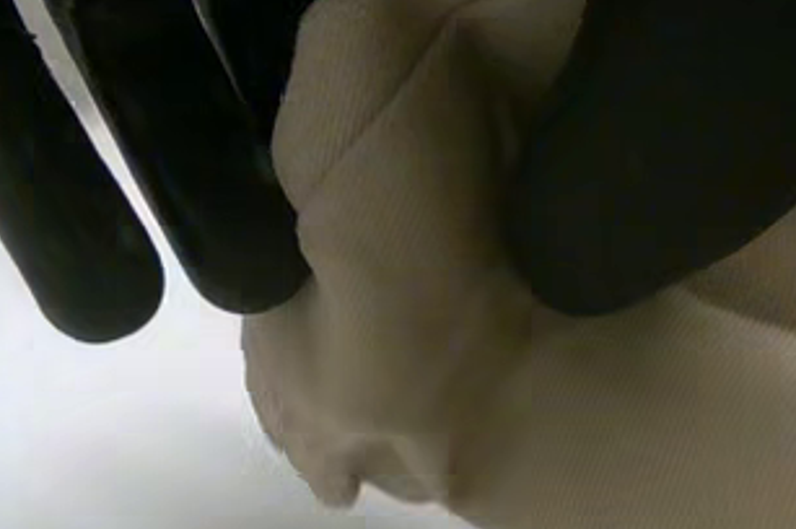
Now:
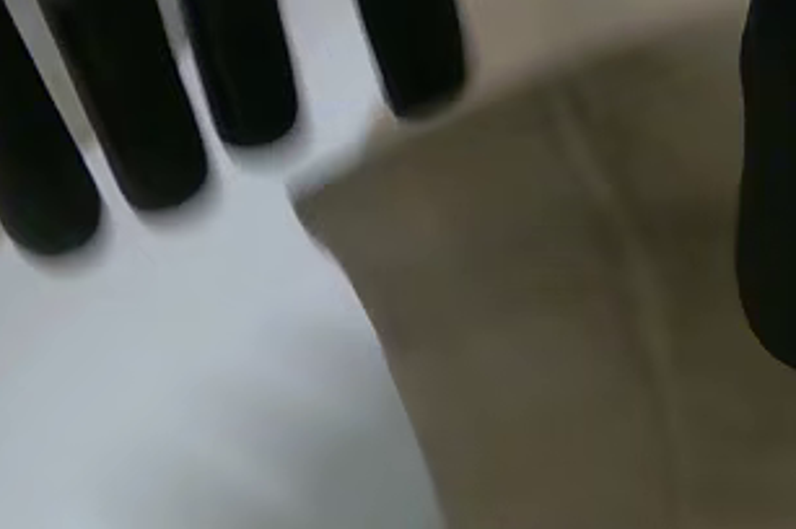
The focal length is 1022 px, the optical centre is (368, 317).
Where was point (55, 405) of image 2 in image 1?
out of view
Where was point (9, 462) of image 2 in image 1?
out of view
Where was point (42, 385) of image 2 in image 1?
out of view
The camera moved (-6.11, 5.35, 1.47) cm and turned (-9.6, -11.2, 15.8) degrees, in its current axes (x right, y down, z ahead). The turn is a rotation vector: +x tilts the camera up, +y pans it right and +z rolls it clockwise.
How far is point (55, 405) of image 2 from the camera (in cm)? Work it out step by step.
In image 1: out of view, so can't triangulate
Estimated depth ≈ 40.5 cm
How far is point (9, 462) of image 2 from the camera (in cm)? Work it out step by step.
In image 1: out of view, so can't triangulate
Estimated depth ≈ 39.3 cm
